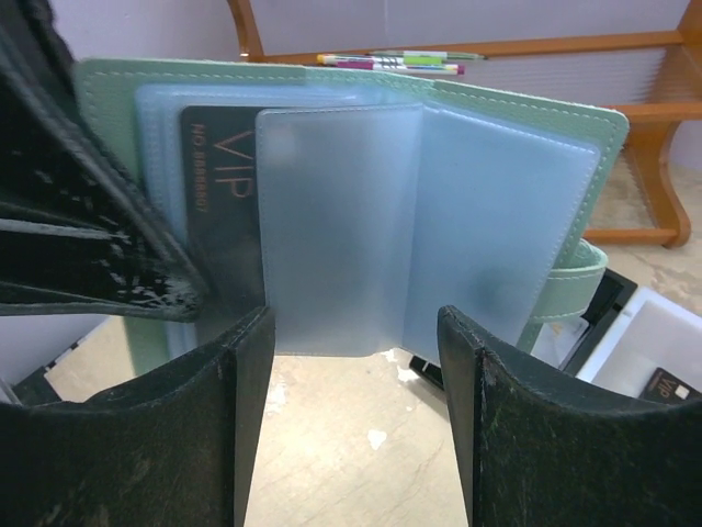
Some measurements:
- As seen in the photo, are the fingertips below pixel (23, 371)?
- no
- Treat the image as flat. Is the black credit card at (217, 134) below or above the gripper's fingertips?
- above
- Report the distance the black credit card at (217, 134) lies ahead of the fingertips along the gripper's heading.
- ~14mm
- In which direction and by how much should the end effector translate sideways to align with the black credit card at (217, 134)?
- 35mm left
